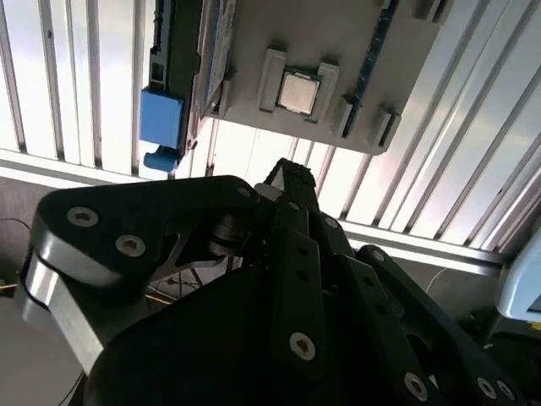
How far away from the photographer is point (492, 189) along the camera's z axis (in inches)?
14.40

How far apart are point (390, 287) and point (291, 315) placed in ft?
0.176

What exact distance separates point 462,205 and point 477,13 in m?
0.194

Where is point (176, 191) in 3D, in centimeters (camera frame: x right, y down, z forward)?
(-2.6, -0.3, 9.6)

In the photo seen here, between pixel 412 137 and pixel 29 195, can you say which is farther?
pixel 29 195

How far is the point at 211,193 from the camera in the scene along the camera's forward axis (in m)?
0.103

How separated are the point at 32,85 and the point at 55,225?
0.334m

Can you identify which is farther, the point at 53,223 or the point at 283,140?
the point at 283,140

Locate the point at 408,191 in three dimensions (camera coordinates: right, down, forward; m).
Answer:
(0.155, -0.011, 0.371)

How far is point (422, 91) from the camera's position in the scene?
31.3cm

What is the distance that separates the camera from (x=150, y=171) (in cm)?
36.5

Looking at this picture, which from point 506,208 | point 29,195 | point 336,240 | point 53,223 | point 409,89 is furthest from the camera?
point 29,195

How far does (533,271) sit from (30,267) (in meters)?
0.472

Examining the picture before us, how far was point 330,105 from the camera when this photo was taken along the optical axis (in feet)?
1.023

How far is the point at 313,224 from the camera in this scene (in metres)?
0.128

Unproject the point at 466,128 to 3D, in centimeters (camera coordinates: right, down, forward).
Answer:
(19.6, -7.2, 33.1)

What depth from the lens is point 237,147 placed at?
34.9cm

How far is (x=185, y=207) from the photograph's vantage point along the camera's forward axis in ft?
0.301

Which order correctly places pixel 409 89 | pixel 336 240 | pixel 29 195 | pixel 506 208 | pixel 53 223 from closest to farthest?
pixel 53 223, pixel 336 240, pixel 409 89, pixel 506 208, pixel 29 195

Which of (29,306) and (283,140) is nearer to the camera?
(29,306)

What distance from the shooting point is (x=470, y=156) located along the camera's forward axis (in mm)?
346

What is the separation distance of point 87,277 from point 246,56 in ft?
0.873

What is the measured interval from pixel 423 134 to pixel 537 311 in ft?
0.968
